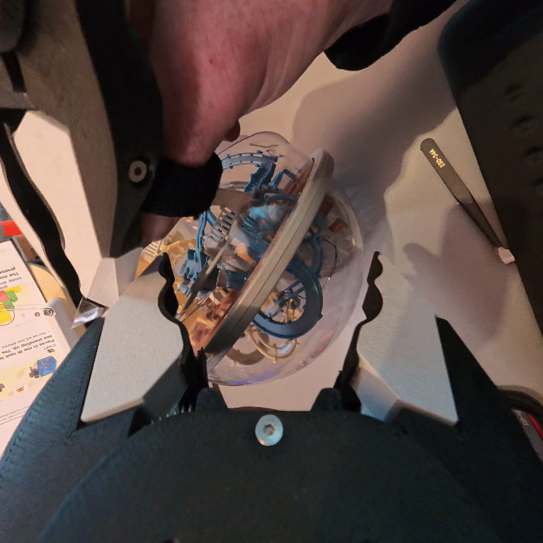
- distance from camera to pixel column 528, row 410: 8.1 in
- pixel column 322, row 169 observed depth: 4.3 in
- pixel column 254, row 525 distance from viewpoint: 1.5 in
